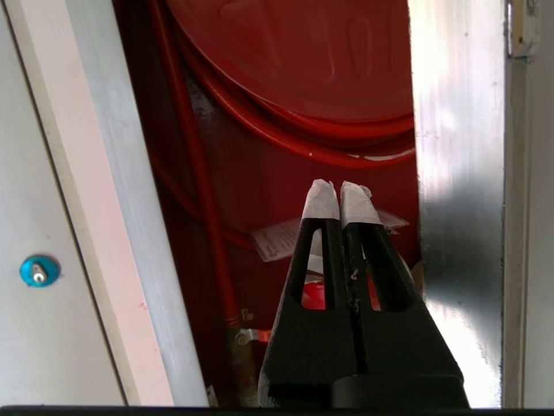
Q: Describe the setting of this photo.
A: Inside a fire hose cabinet
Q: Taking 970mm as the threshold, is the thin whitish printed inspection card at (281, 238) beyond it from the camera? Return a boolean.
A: False
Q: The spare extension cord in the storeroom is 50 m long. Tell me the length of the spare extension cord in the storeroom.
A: The spare extension cord in the storeroom is 50 m long.
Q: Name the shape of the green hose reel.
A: The reel is red, and round
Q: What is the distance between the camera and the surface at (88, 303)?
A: 615mm
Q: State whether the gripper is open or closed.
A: Closed, or nearly so
